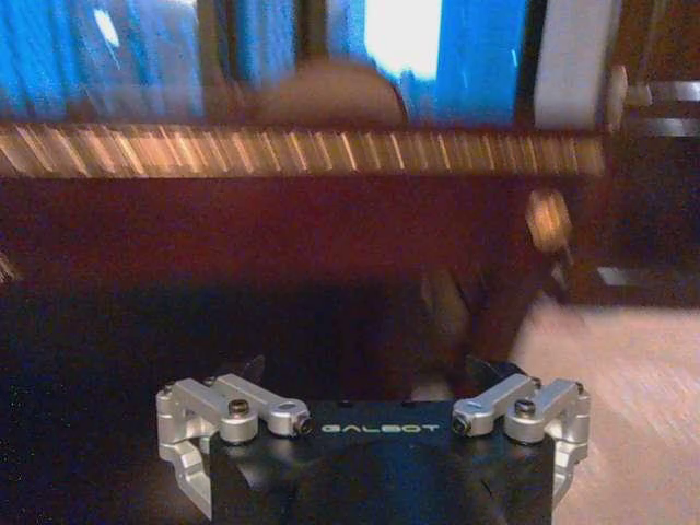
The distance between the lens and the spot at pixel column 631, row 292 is 1.8 m.
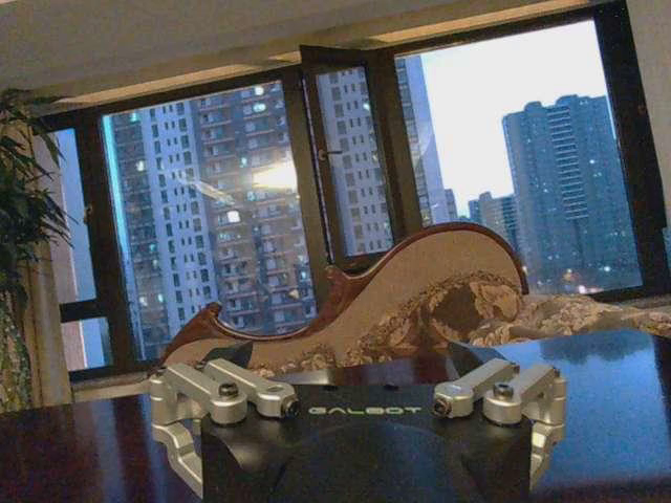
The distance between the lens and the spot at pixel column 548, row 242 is 2.4 m.
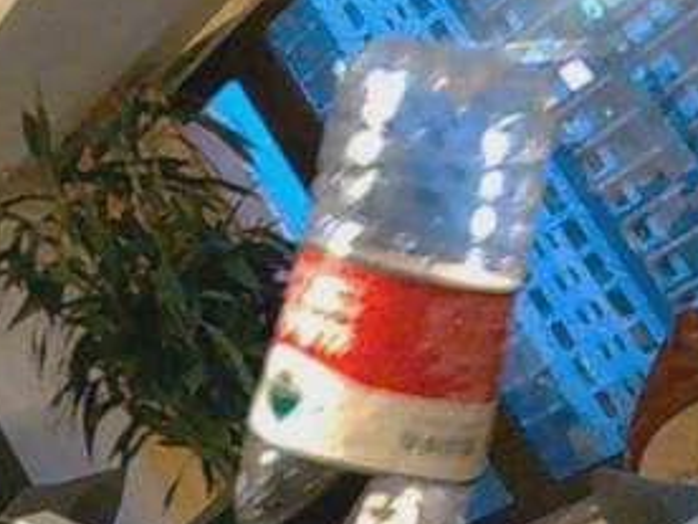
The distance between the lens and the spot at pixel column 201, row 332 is 2.2 m.
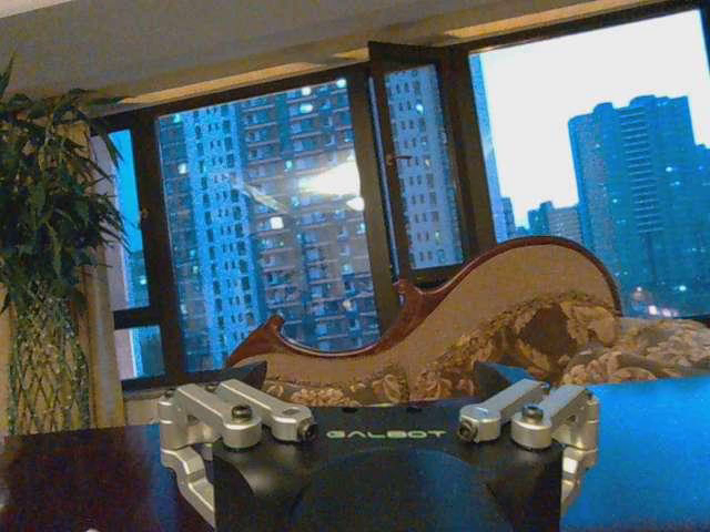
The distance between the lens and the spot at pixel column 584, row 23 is 2.4 m.
